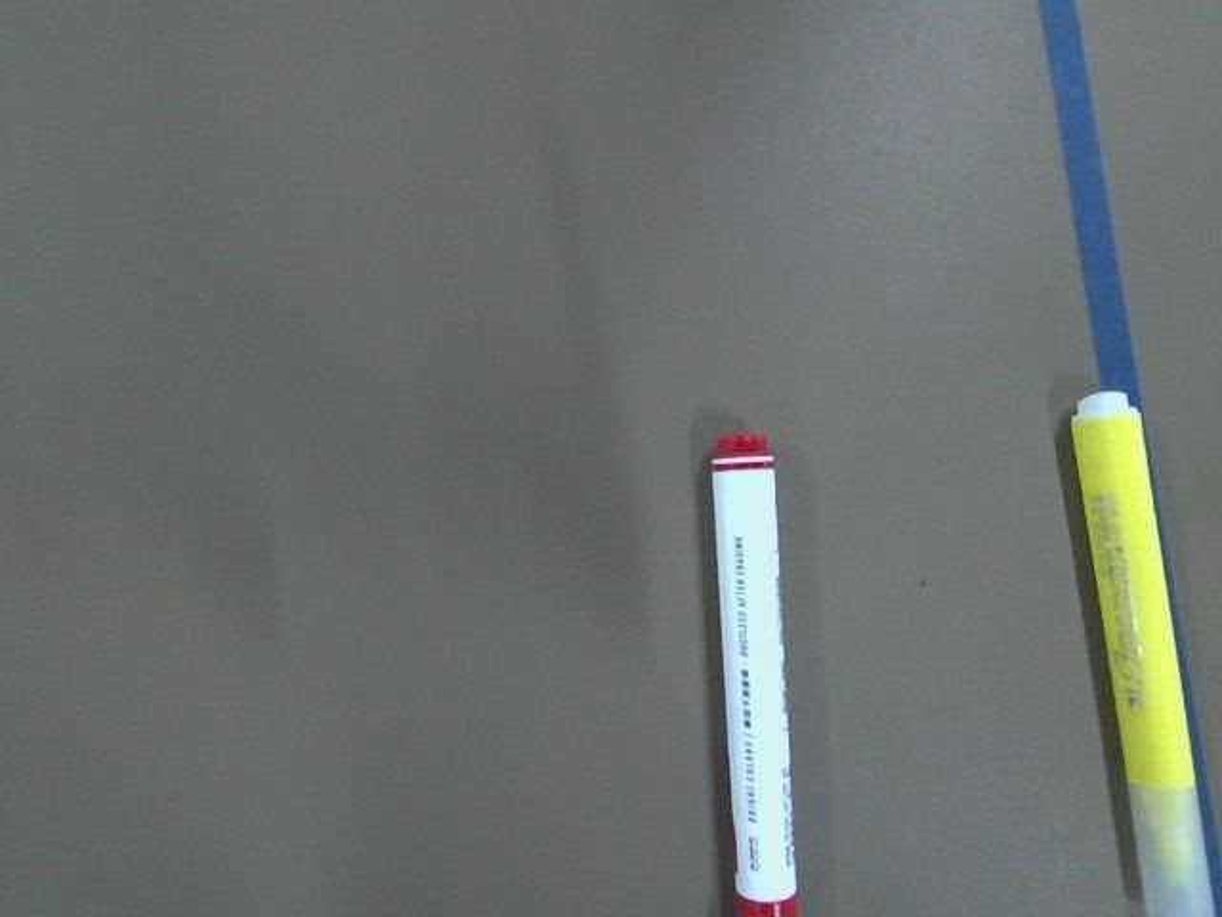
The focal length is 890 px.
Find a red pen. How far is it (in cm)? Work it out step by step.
Position in the image: (745, 478)
Endpoints: (723, 677), (784, 674)
Span in the image = sqrt((784 - 723)^2 + (677 - 674)^2) = 61 px
Real span: about 1.5 cm
Distance from the camera = focal length * real span / span in the image = 890 * 1.5 / 61 = 21.9 cm
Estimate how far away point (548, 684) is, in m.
0.232
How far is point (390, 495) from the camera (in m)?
0.234
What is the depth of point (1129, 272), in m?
0.236
